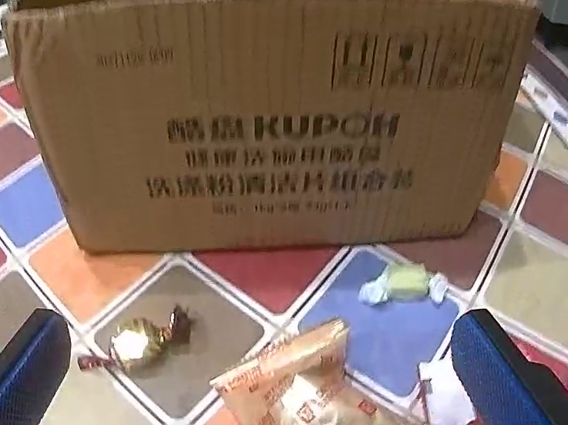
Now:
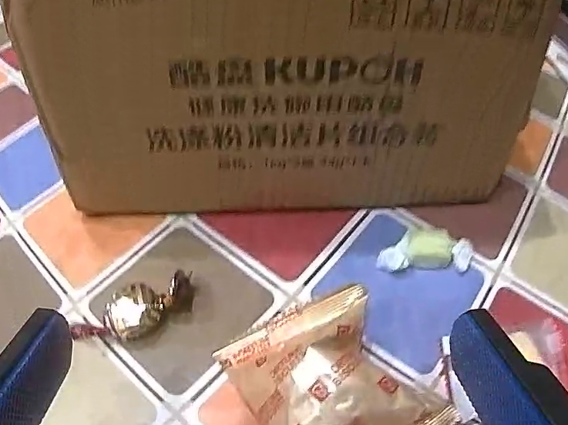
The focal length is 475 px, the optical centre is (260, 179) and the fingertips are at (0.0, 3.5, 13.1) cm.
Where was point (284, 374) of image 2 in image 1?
[275, 399]
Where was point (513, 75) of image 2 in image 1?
[483, 124]
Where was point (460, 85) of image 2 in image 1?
[434, 135]
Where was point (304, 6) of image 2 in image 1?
[289, 70]
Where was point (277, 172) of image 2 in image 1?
[266, 216]
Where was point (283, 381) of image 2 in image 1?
[274, 405]
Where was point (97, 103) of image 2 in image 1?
[101, 155]
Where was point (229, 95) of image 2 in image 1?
[221, 148]
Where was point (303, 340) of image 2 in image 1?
[291, 369]
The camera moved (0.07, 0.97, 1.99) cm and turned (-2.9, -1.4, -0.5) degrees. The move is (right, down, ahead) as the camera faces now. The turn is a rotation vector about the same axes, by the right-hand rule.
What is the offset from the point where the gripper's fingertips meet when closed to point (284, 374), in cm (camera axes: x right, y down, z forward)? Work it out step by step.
Same point in image 1: (275, 399)
Lens distortion: too large to triangulate
Depth ≈ 15.4 cm
Right of the camera ≈ 0.8 cm
Down from the camera ≈ 6.7 cm
From the fingertips = (right, down, depth) - fingertips = (0.8, 6.7, 15.4) - (0.0, 3.5, 13.1) = (0.8, 3.2, 2.3) cm
Would closing now pinch that exact spot? no
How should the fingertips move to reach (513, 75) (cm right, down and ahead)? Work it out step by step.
Same point in image 1: (483, 124)
Lens distortion: too large to triangulate
Depth ≈ 17.8 cm
Right of the camera ≈ 10.8 cm
Down from the camera ≈ -4.4 cm
From the fingertips = (right, down, depth) - fingertips = (10.8, -4.4, 17.8) - (0.0, 3.5, 13.1) = (10.8, -7.9, 4.7) cm
Would closing now pinch that exact spot? no
